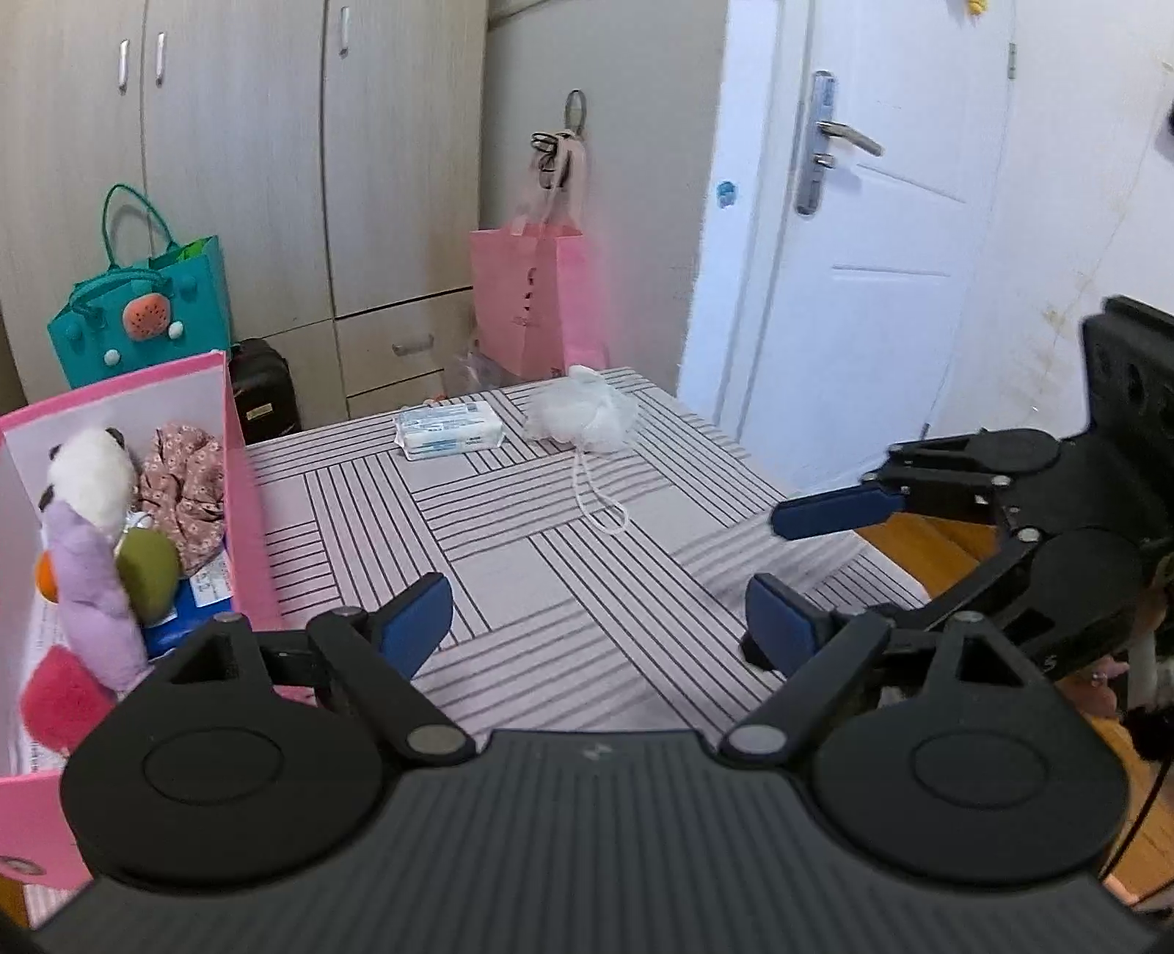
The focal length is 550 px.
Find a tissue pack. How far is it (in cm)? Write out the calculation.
Location: (450, 434)
Endpoints: (394, 438), (501, 420)
Size in pixels = √((501 − 394)² + (438 − 420)²) = 109 px
True size ≈ 8.6 cm
Depth = focal length × true size / size in pixels = 550 × 8.6 / 109 = 43.4 cm
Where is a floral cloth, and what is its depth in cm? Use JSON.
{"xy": [184, 485], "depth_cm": 28.8}
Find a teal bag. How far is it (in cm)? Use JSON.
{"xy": [140, 323], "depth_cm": 58.2}
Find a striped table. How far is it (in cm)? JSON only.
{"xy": [558, 580], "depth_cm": 32.5}
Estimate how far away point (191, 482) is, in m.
0.273
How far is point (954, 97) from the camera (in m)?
0.736
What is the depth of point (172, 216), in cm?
68.9
